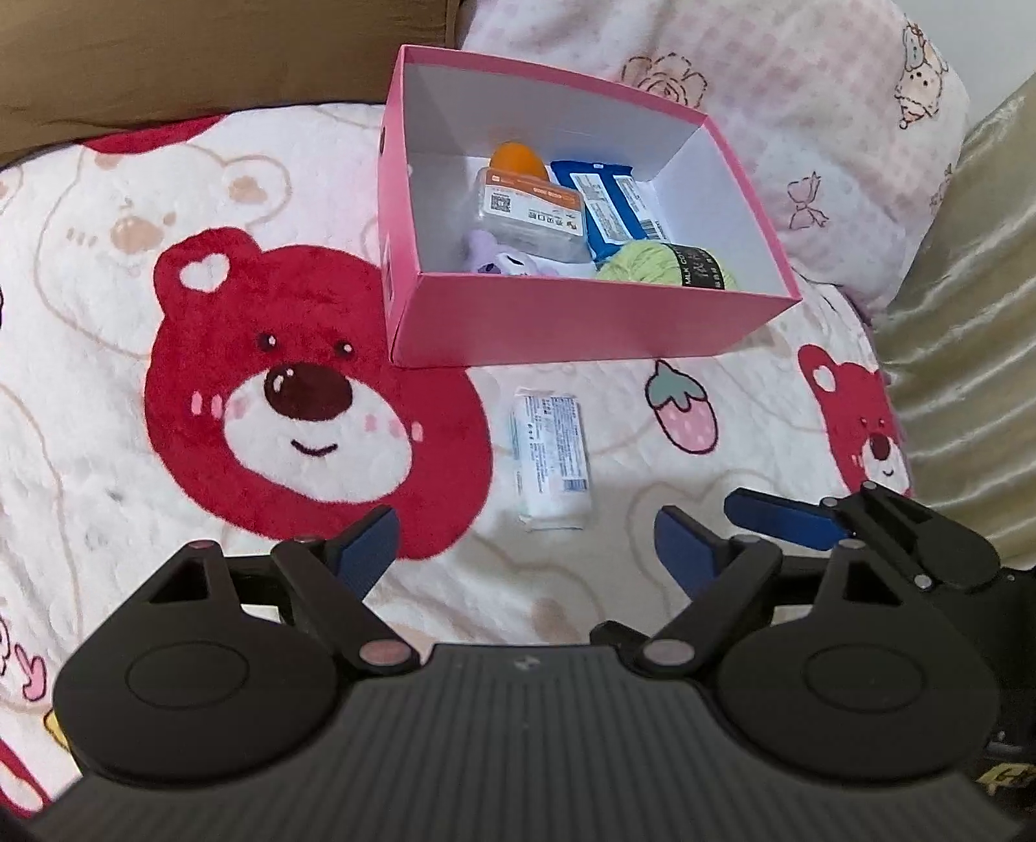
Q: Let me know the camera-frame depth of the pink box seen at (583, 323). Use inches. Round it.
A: Depth: 12 in.
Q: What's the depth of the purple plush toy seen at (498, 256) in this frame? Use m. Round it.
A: Approximately 0.32 m.
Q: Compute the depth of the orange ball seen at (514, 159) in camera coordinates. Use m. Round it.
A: Around 0.36 m.
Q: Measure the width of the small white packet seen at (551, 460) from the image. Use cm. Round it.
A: 5 cm
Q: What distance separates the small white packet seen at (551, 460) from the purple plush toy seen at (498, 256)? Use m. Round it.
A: Best guess: 0.14 m.
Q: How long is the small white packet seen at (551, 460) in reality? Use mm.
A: 88 mm, roughly.
